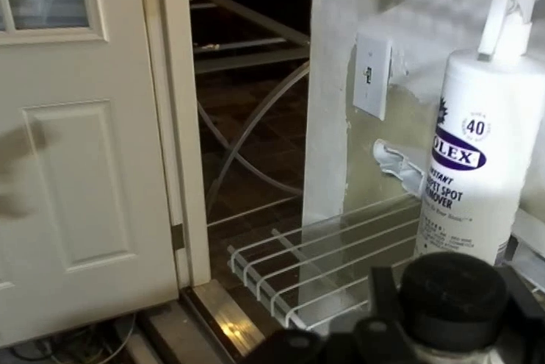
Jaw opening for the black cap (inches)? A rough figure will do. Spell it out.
One inch.
